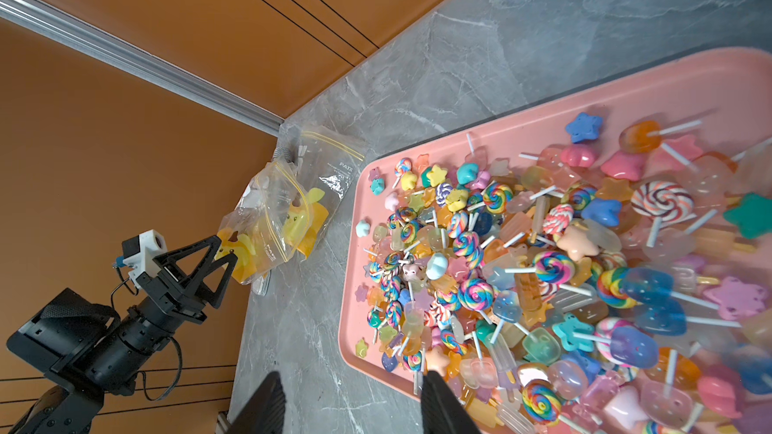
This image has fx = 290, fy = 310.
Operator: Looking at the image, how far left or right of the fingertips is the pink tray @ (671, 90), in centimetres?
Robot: Right: 22.5 centimeters
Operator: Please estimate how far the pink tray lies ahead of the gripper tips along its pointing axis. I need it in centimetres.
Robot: 16.4 centimeters
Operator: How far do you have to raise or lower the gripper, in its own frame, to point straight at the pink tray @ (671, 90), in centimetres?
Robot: Up: 7.1 centimeters
